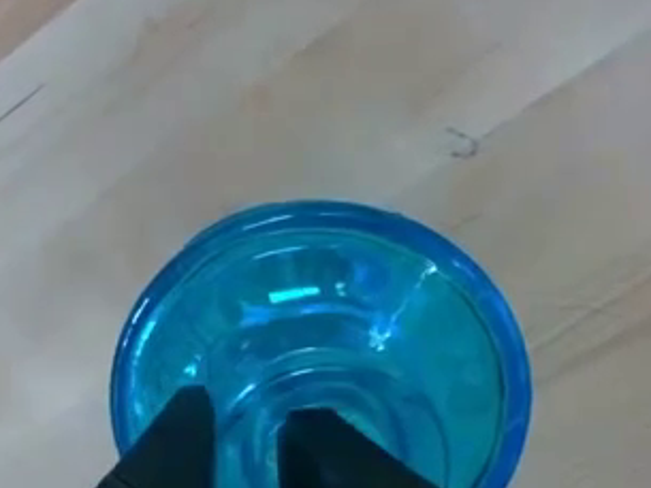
- depth at pixel (421, 265): 11.3 centimetres
- pixel (340, 99) z distance from camera: 18.1 centimetres
- pixel (56, 284) ↔ pixel (37, 56) distance: 6.0 centimetres
- pixel (316, 472) depth value: 7.9 centimetres
- depth to pixel (56, 284): 18.1 centimetres
